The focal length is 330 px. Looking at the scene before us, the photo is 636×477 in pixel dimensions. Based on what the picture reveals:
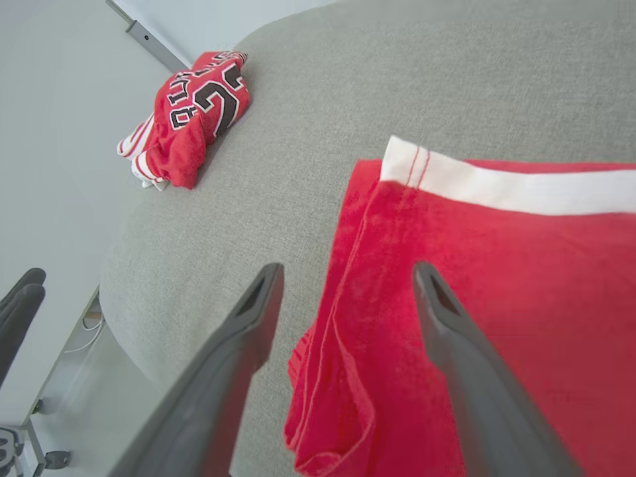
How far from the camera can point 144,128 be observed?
42.5 cm

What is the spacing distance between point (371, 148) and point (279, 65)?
210mm

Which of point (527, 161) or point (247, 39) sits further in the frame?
point (247, 39)

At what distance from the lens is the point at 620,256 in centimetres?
11.7

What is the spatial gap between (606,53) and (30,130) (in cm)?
110.0

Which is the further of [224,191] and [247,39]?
[247,39]

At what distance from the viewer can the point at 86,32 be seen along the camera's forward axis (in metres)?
0.840

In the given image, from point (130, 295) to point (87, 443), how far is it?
34.22 inches

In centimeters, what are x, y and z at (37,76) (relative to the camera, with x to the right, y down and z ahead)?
(-66.1, -38.3, 81.3)

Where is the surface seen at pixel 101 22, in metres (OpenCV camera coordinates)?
(-0.543, -0.543, 0.852)

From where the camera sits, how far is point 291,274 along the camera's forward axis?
0.228 metres

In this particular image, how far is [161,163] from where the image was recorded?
35.4 cm

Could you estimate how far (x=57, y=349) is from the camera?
1004 millimetres

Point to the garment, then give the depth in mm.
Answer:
[598, 299], 116 mm

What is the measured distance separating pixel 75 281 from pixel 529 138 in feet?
3.794

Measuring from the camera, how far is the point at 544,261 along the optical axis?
129mm

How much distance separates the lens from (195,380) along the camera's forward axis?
67 mm

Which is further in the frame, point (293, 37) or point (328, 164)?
point (293, 37)
